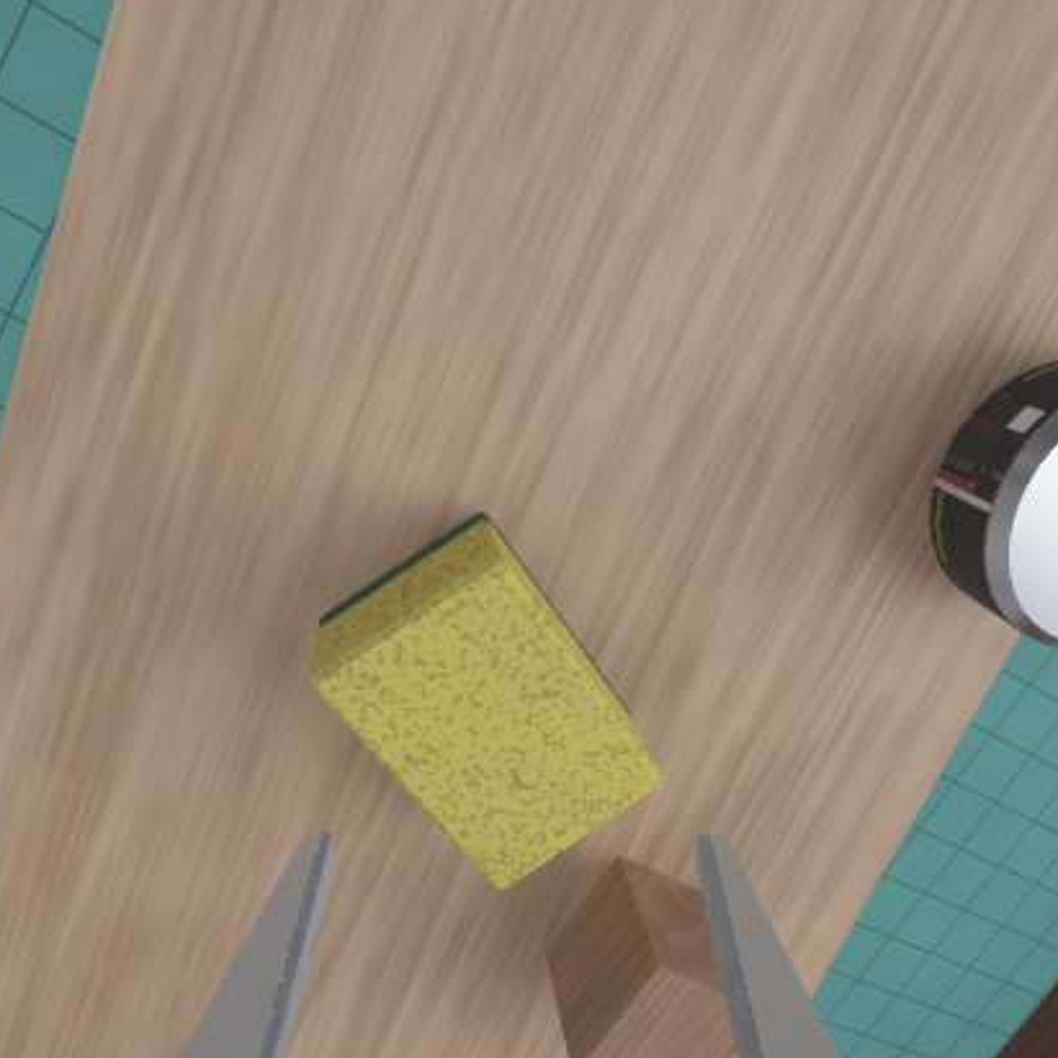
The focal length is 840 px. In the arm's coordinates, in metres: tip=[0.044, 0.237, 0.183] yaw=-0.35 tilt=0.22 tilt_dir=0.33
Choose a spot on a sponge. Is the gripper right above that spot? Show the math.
Sponge: pixel (482, 704)
Spot straight below the gripper: (446, 524)
Offset right in the image ≈ 0.006 m
Offset up in the image ≈ -0.037 m
Image right, in the arm's axes = (cos(yaw), sin(yaw)) = (cos(-0.35), sin(-0.35)) = (0.939, -0.343)
Image up, in the arm's axes = (-sin(yaw), cos(yaw)) = (0.343, 0.939)
Move = offset right * image right + offset up * image up = 0.006 * (0.939, -0.343) + (-0.037) * (0.343, 0.939) = (-0.007, -0.037) m
Target = tip + move = (0.044, 0.237) + (-0.007, -0.037) = (0.037, 0.200) m
Length of the move = sqrt((-0.007)^2 + (-0.037)^2) = 0.038 m
Lined up (within 0.02 m)? 0.038 >= 0.02, so no
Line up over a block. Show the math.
Block: pixel (639, 982)
Spot straight below the gripper: (446, 524)
Offset right in the image ≈ 0.052 m
Offset up in the image ≈ -0.130 m
Image right, in the arm's axes = (cos(yaw), sin(yaw)) = (cos(-0.35), sin(-0.35)) = (0.939, -0.343)
Image up, in the arm's axes = (-sin(yaw), cos(yaw)) = (0.343, 0.939)
Move = offset right * image right + offset up * image up = 0.052 * (0.939, -0.343) + (-0.130) * (0.343, 0.939) = (0.004, -0.140) m
Target = tip + move = (0.044, 0.237) + (0.004, -0.140) = (0.048, 0.097) m
Length of the move = sqrt(0.004^2 + (-0.140)^2) = 0.140 m
Lined up before the move (within 0.02 m)? 0.140 >= 0.02, so no
